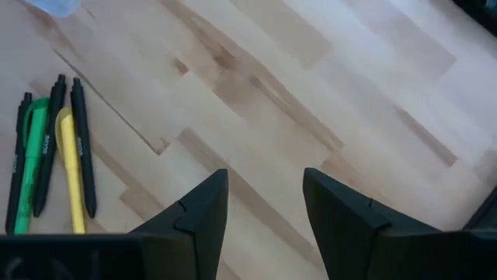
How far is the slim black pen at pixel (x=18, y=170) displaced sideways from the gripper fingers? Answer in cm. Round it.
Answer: Left 24cm.
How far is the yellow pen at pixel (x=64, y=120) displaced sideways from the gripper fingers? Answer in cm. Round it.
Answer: Left 19cm.
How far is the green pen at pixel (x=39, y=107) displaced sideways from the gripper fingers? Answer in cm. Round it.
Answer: Left 22cm.
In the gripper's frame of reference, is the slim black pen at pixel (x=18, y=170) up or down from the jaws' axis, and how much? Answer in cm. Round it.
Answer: Down 6cm.
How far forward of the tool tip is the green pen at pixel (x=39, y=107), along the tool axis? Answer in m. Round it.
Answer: Roughly 0.15m.
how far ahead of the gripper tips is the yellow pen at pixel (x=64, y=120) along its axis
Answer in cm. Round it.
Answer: Roughly 15cm.
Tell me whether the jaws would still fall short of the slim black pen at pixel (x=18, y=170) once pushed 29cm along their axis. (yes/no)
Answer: No.
